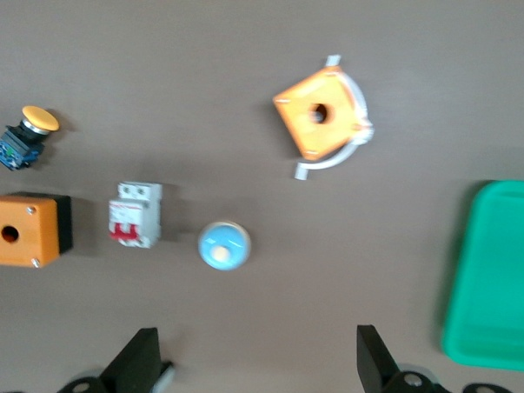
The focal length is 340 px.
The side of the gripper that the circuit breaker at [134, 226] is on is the left.
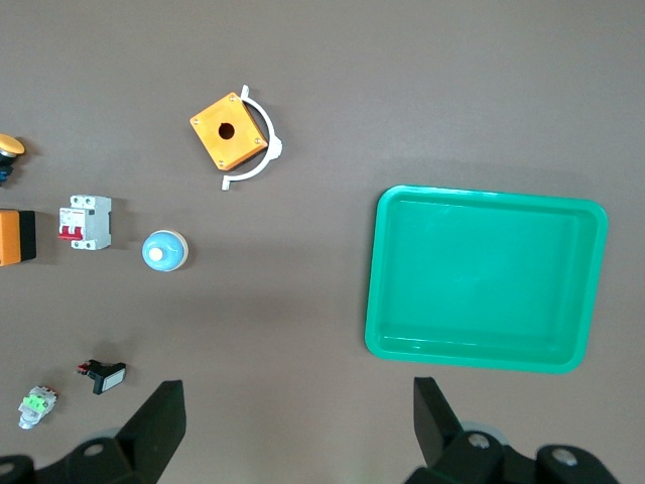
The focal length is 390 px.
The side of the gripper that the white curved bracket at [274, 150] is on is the left.
